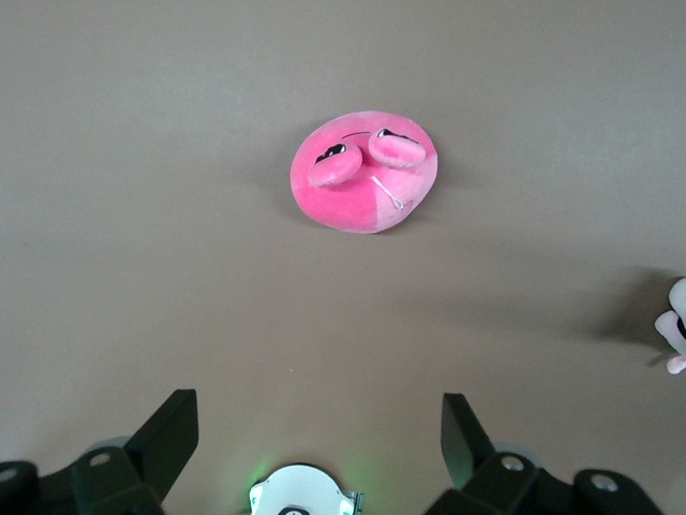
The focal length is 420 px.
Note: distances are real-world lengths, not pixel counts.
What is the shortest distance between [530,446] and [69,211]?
81.9 centimetres

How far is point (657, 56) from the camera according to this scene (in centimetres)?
53.8

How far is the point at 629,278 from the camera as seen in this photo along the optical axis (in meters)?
0.600

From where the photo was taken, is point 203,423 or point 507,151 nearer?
point 507,151

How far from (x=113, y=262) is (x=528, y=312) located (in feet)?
2.126

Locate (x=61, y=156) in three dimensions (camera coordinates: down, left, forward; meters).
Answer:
(-0.161, 0.432, 0.624)

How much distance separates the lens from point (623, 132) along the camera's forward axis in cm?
56.0

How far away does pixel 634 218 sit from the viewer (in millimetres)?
583

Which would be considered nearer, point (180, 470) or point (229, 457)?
point (180, 470)

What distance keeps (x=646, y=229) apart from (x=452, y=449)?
0.607m

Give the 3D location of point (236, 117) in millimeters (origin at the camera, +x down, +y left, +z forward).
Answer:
(-207, 157, 593)

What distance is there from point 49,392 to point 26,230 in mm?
282

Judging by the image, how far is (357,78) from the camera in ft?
1.869

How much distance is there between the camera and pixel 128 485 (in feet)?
0.299

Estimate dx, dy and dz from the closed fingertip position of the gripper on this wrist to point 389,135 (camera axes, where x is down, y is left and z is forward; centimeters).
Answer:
(-19.1, -5.5, 25.9)

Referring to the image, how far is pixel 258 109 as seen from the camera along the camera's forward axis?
0.588 metres

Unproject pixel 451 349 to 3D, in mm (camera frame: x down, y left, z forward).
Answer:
(134, -162, 638)

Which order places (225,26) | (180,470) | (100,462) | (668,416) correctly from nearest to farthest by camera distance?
(100,462) < (180,470) < (225,26) < (668,416)

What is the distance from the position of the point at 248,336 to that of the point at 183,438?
0.533 m

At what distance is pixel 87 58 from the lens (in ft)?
1.943

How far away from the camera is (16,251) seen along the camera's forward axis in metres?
0.662

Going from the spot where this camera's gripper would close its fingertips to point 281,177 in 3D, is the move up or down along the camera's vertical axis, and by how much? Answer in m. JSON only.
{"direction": "up", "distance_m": 0.185}

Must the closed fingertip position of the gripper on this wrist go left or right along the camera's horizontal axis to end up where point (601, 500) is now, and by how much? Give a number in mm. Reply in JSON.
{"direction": "right", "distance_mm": 66}

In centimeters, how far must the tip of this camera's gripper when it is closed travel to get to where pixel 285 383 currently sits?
53.2

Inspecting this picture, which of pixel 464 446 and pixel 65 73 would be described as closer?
pixel 464 446

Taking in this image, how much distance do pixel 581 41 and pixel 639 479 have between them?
26.38 inches

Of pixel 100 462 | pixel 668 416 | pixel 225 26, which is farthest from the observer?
pixel 668 416
